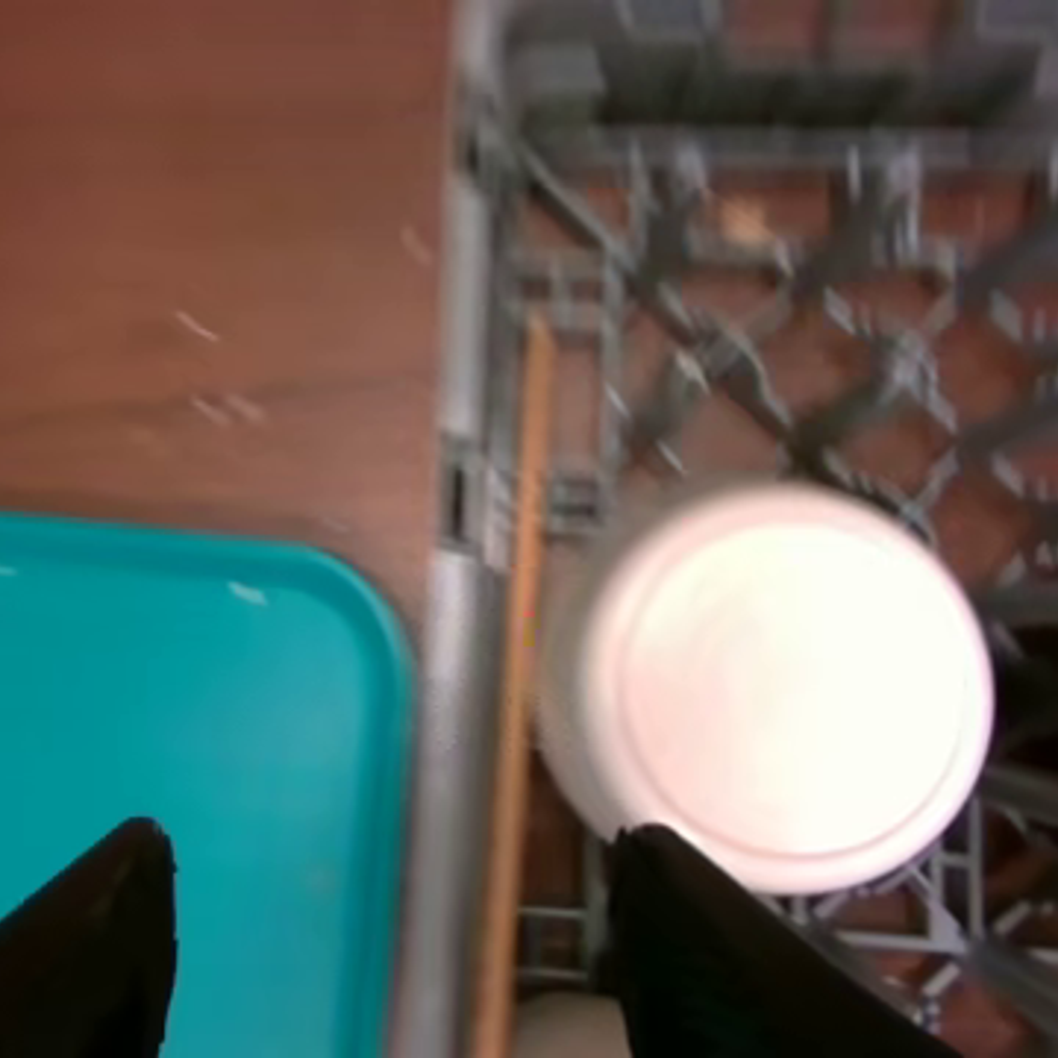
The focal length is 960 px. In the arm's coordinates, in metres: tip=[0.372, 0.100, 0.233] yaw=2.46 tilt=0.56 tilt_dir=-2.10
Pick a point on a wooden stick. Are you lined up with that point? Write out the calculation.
Wooden stick: at (539, 342)
Where the gripper would land: (446, 736)
Error right in the picture ~ 0.029 m
Error up in the picture ~ 0.125 m
Picture right, in the arm's axes = (cos(yaw), sin(yaw)) = (cos(2.46), sin(2.46)) = (-0.777, 0.630)
Picture up, in the arm's axes = (-sin(yaw), cos(yaw)) = (-0.630, -0.777)
Move = error right * picture right + error up * picture up = 0.029 * (-0.777, 0.630) + 0.125 * (-0.630, -0.777) = (-0.101, -0.079) m
Target = tip + move = (0.372, 0.100) + (-0.101, -0.079) = (0.271, 0.021) m
Distance to move = sqrt((-0.101)**2 + (-0.079)**2) = 0.128 m
Lined up (within 0.02 m)? 0.128 >= 0.02, so no
